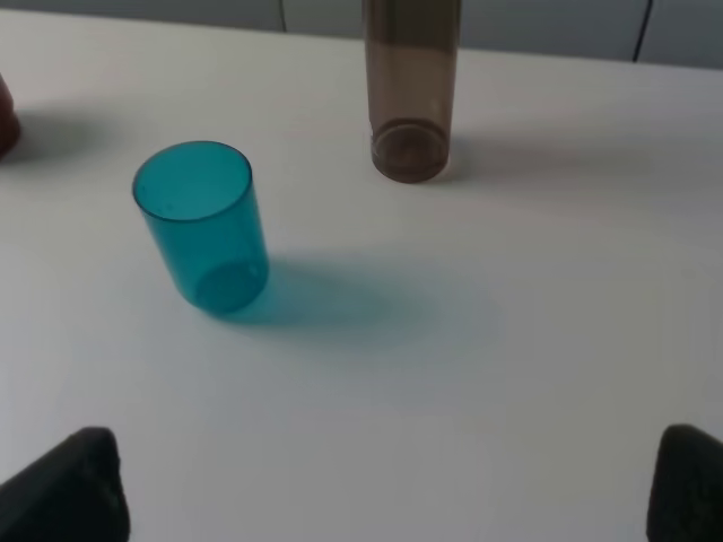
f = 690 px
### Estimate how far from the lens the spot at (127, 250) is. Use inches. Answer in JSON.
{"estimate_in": 19.2}

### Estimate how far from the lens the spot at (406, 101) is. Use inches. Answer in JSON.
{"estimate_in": 18.4}

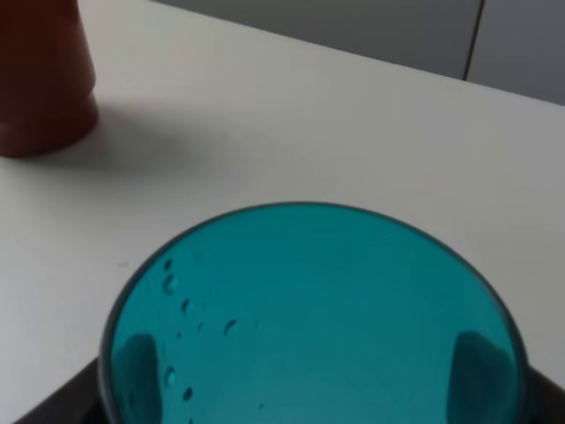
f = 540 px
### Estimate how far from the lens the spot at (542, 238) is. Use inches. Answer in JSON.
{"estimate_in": 9.8}

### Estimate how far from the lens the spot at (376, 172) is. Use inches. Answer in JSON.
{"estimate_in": 11.3}

